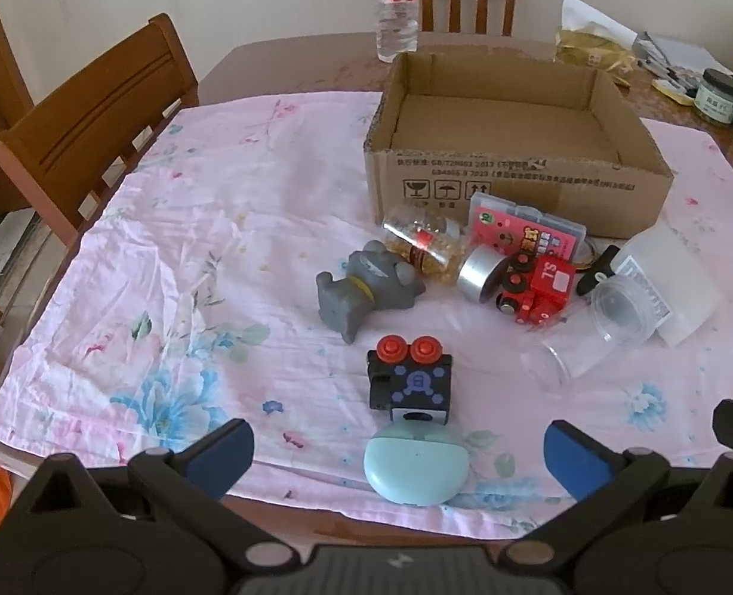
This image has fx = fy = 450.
is the camera less than 51 cm away from the pale blue case at (415,470) Yes
is the camera less than 40 cm away from the white plastic box at (671,285) Yes
is the camera less than 50 cm away from the open cardboard box at (519,180) Yes
is the camera less than 13 cm away from the pink case at (530,225) No
is the camera less than 13 cm away from the red toy truck at (536,288) No
is the camera less than 59 cm away from the grey toy at (366,288) Yes
